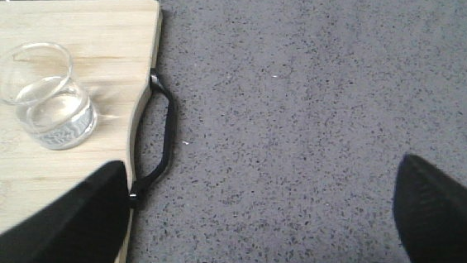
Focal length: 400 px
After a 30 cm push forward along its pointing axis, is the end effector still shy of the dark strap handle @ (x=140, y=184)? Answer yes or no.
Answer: No.
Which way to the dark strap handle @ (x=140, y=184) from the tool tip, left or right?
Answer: Left.
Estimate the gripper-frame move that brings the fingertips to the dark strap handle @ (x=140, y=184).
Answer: Left 8.3 cm, down 9.3 cm, forward 13.2 cm.
